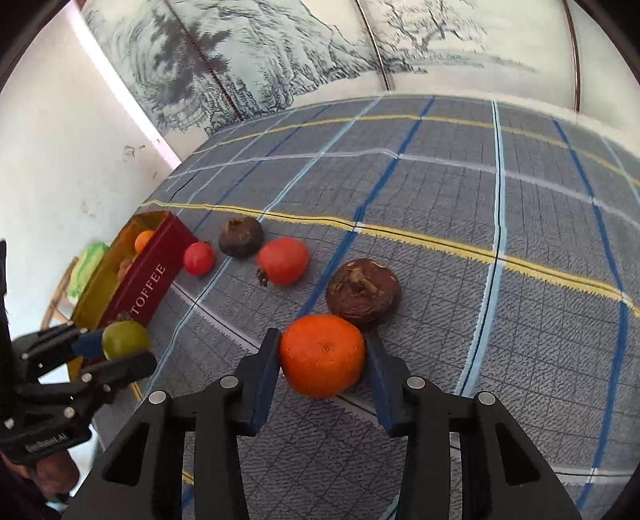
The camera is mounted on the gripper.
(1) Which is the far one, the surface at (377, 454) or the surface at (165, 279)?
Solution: surface at (165, 279)
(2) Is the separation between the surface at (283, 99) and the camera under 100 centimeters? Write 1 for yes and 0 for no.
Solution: 1
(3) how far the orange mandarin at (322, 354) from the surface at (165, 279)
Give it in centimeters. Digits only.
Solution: 21.4
